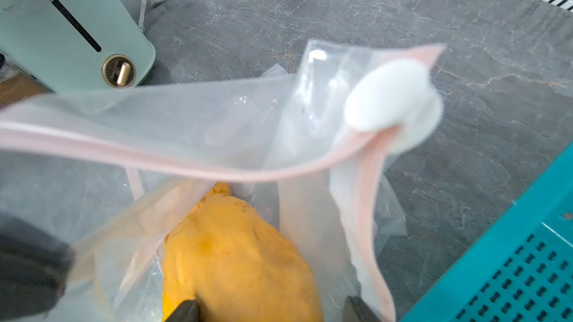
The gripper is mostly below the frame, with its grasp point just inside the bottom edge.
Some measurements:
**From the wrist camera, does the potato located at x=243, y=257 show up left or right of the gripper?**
Left

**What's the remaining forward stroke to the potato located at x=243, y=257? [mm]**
6 millimeters

